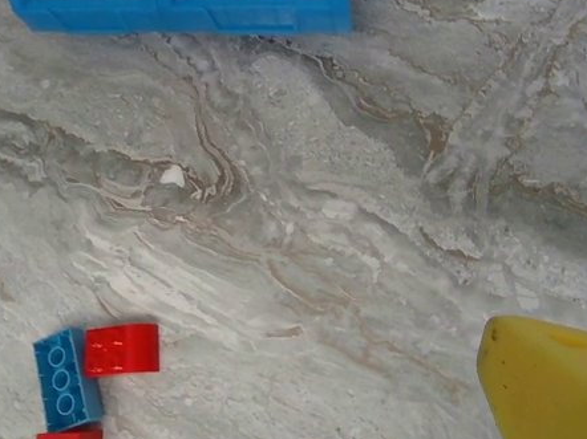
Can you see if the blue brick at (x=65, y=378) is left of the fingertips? Yes
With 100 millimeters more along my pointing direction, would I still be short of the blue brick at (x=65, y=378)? Yes
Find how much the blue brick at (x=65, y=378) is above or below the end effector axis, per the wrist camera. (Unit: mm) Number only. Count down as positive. +226
